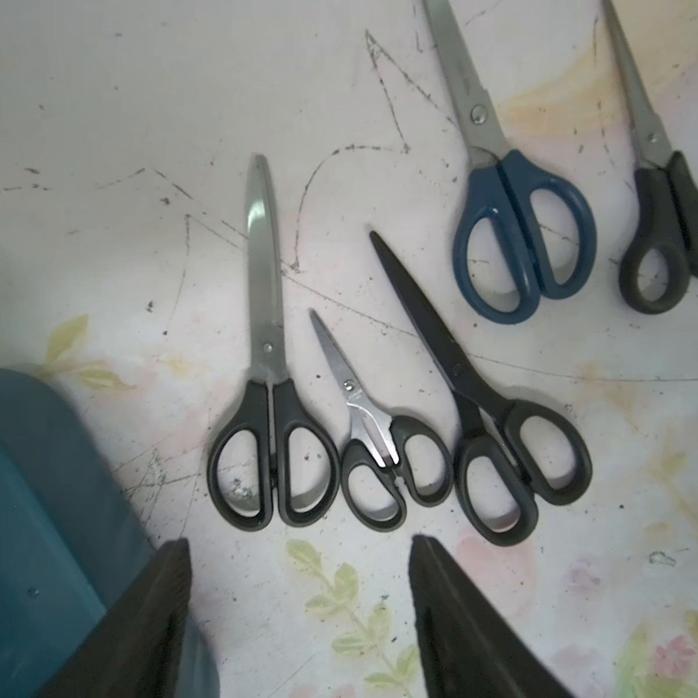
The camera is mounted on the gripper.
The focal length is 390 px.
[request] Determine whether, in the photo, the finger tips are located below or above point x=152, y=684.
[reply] In the photo, the finger tips are above point x=152, y=684.
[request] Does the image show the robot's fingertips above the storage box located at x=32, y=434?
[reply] No.
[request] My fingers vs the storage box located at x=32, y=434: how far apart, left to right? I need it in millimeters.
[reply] About 103 millimetres left, I think.
